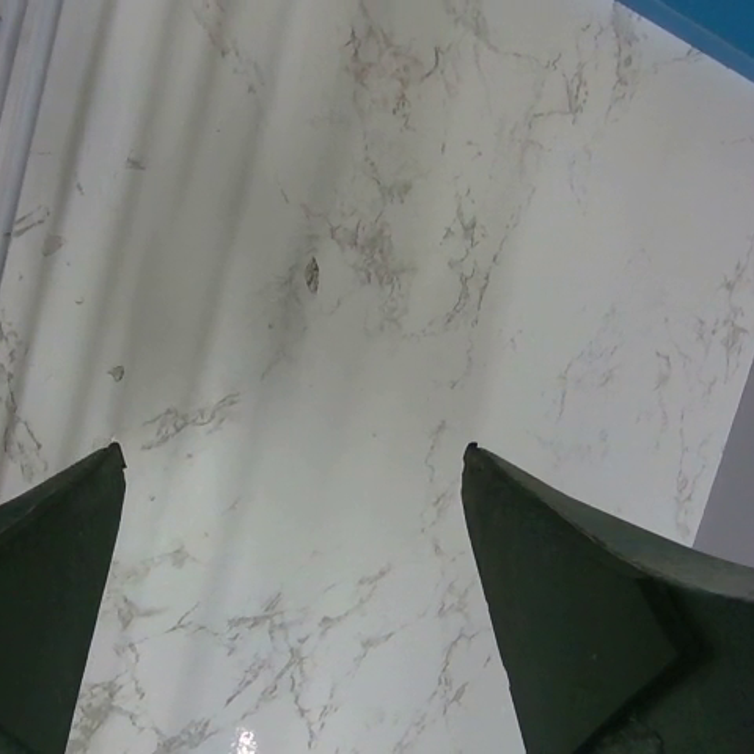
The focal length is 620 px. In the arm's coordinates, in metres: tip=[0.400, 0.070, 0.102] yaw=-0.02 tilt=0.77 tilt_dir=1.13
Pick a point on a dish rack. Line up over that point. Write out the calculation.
Dish rack: pixel (7, 24)
Where the gripper would land: (206, 396)
Error right in the picture: about -0.058 m
Error up in the picture: about 0.120 m
Picture right, in the arm's axes = (cos(yaw), sin(yaw)) = (cos(-0.02), sin(-0.02)) = (1.000, -0.020)
Picture up, in the arm's axes = (-sin(yaw), cos(yaw)) = (0.020, 1.000)
Move = error right * picture right + error up * picture up = -0.058 * (1.000, -0.020) + 0.120 * (0.020, 1.000) = (-0.056, 0.121) m
Goal = tip + move = (0.400, 0.070) + (-0.056, 0.121) = (0.344, 0.191) m
Distance to move = sqrt((-0.056)^2 + 0.121^2) = 0.133 m
Lined up to begin with (within 0.02 m)? 0.133 >= 0.02, so no
